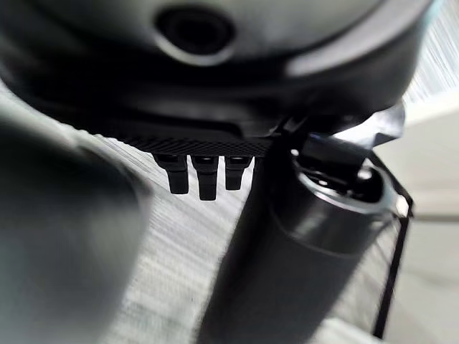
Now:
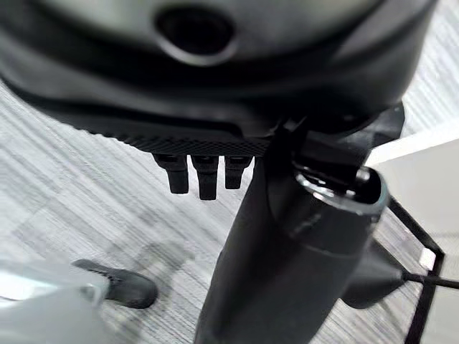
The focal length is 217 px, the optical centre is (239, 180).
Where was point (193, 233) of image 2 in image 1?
hidden
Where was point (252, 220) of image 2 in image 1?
on the gripper
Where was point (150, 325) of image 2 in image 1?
hidden
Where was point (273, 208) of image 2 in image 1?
on the gripper
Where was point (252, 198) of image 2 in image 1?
on the gripper
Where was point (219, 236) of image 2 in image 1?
hidden
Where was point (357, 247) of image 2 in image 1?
on the gripper
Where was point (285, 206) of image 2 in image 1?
on the gripper
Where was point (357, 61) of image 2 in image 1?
on the gripper
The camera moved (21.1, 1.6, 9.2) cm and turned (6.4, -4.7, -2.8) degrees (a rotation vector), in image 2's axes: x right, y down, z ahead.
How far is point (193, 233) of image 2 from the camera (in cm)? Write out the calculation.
In image 1: hidden, so can't triangulate
Depth by eye ≈ 58.2 cm
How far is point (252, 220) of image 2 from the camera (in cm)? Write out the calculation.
In image 1: it moves with the camera, so can't triangulate
Depth by eye ≈ 6.9 cm
